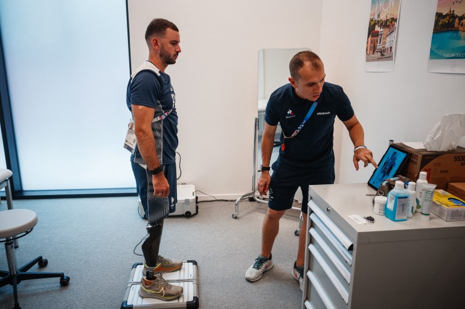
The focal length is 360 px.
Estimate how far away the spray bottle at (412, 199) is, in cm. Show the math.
Edges: (411, 181), (411, 217)
Physical span ≈ 13.4 cm
Span in the image = 217 - 181 = 36 px
Depth = focal length × physical span / span in the image = 360 × 13.4 / 36 = 134.0 cm
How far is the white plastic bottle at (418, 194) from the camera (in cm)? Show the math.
Edges: (426, 171), (415, 211)
Physical span ≈ 15.8 cm
Span in the image = √((426 - 415)² + (211 - 171)²) = 41 px
Depth = focal length × physical span / span in the image = 360 × 15.8 / 41 = 138.7 cm
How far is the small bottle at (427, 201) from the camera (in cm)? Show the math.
Edges: (430, 183), (423, 216)
Physical span ≈ 12.5 cm
Span in the image = √((430 - 423)² + (216 - 183)²) = 34 px
Depth = focal length × physical span / span in the image = 360 × 12.5 / 34 = 132.4 cm
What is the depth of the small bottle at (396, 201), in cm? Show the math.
Edges: (400, 180), (395, 221)
Physical span ≈ 15.0 cm
Span in the image = √((400 - 395)² + (221 - 180)²) = 41 px
Depth = focal length × physical span / span in the image = 360 × 15.0 / 41 = 131.7 cm
